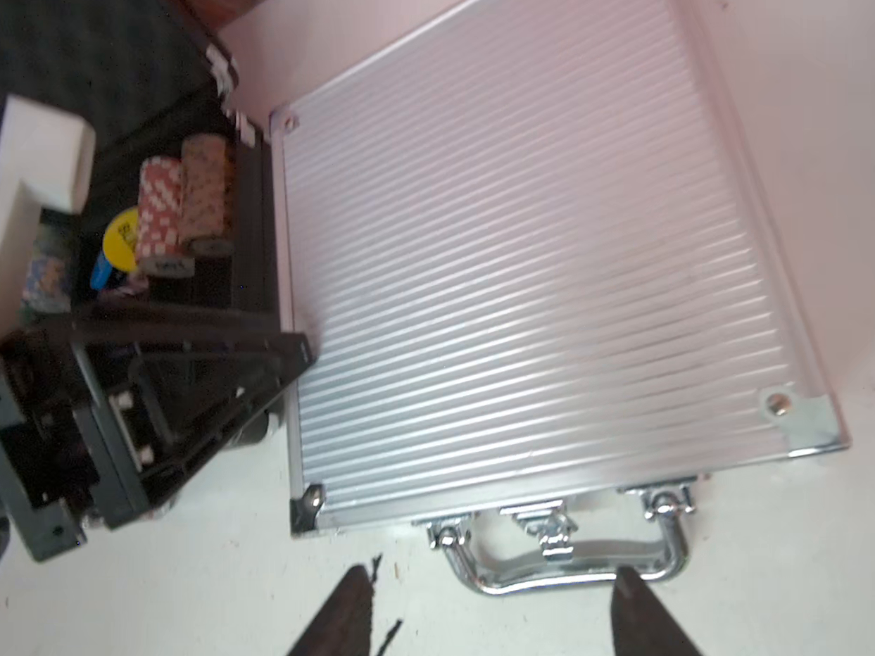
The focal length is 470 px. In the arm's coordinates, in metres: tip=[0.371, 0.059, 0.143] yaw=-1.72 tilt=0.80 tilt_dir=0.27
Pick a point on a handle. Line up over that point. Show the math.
Handle: pixel (536, 572)
Where the gripper would land: (608, 517)
Error right in the picture ≈ -0.035 m
Error up in the picture ≈ -0.025 m
Picture right, in the arm's axes = (cos(yaw), sin(yaw)) = (cos(-1.72), sin(-1.72)) = (-0.149, -0.989)
Picture up, in the arm's axes = (-sin(yaw), cos(yaw)) = (0.989, -0.149)
Move = error right * picture right + error up * picture up = -0.035 * (-0.149, -0.989) + (-0.025) * (0.989, -0.149) = (-0.020, 0.038) m
Goal = tip + move = (0.371, 0.059) + (-0.020, 0.038) = (0.351, 0.097) m
Length of the move = sqrt((-0.020)^2 + 0.038^2) = 0.043 m
Already lined up (within 0.02 m)? 0.043 >= 0.02, so no
